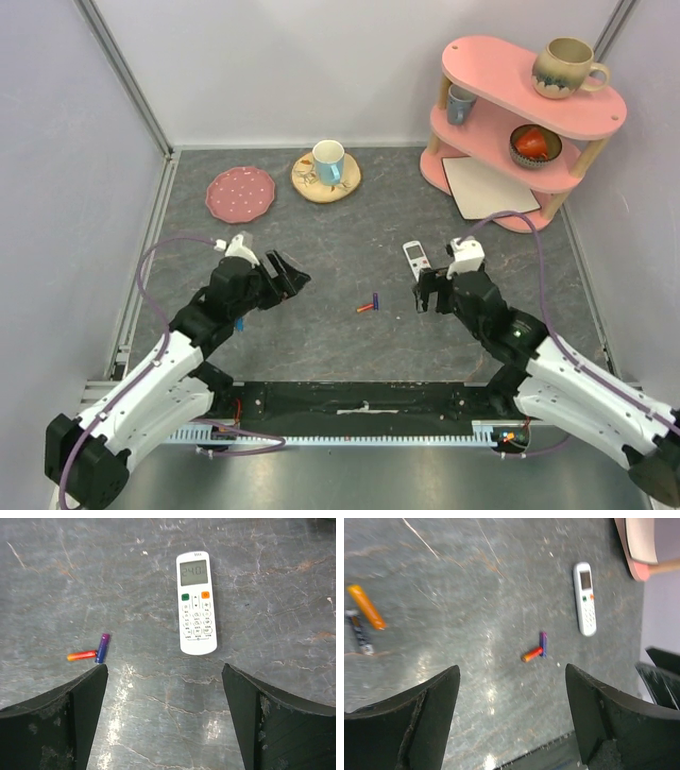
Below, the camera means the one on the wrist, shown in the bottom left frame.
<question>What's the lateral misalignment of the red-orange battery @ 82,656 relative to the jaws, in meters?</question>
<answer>left: 0.117</answer>
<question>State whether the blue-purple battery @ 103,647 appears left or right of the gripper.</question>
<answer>left</answer>
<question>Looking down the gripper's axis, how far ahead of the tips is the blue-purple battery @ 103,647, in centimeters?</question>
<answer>10.0</answer>
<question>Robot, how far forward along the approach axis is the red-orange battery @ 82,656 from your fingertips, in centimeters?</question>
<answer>9.2</answer>
